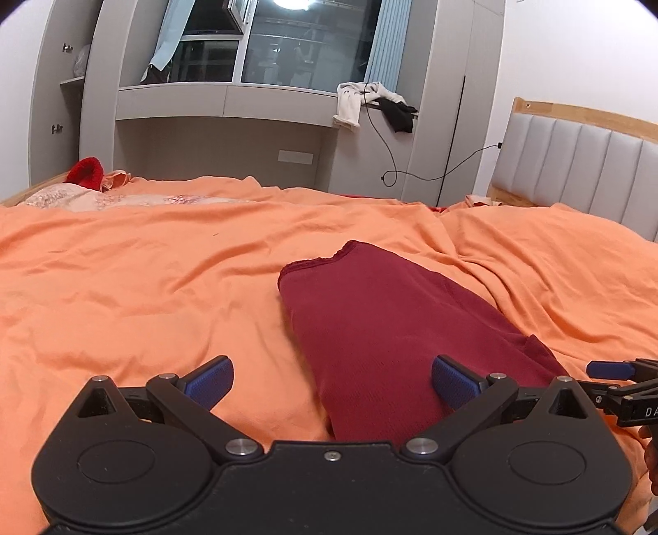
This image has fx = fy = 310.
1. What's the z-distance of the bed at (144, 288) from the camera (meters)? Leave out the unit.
0.302
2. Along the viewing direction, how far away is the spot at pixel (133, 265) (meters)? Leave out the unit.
0.341
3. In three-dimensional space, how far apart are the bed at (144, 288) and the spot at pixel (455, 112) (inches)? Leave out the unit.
79.4
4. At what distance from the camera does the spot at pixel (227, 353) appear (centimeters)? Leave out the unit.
24.0
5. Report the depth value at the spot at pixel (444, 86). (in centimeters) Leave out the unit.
155.6
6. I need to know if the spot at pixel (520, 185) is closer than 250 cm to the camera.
yep
